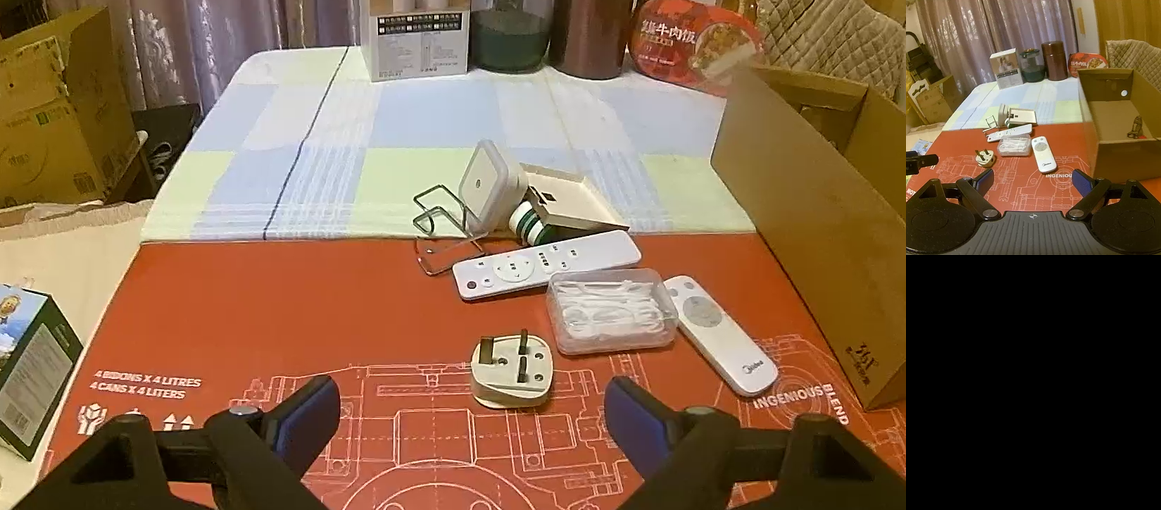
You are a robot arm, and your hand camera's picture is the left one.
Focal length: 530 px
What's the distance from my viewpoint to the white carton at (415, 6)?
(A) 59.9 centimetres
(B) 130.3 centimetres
A
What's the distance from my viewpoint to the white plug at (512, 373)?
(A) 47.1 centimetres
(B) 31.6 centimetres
B
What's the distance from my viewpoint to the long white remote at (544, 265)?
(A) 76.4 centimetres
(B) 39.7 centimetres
B
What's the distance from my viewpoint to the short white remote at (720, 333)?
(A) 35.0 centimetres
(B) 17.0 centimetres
A
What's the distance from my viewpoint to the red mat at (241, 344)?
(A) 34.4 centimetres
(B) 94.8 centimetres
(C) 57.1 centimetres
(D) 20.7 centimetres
A
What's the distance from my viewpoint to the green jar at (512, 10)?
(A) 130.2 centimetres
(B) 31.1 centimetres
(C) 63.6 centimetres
C
